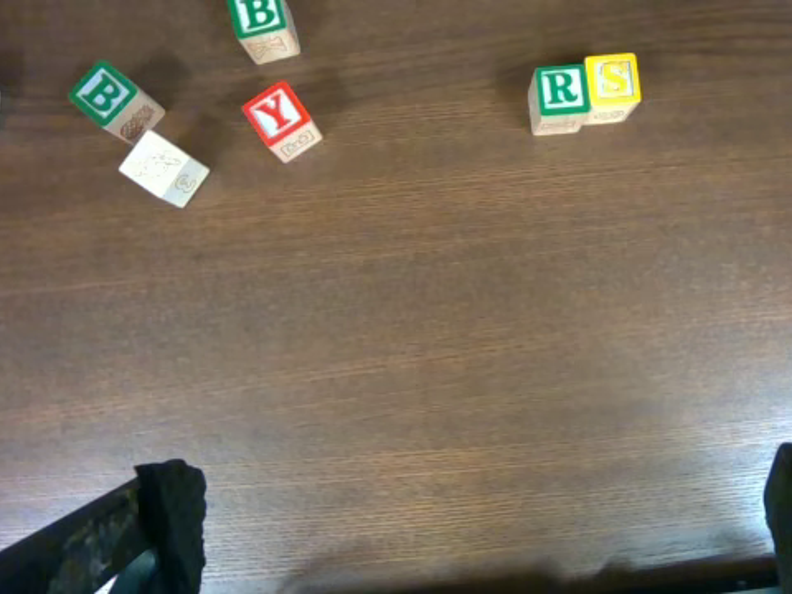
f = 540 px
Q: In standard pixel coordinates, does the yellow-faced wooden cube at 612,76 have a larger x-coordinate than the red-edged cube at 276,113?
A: Yes.
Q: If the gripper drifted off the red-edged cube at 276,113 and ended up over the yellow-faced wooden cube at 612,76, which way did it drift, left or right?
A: Right.
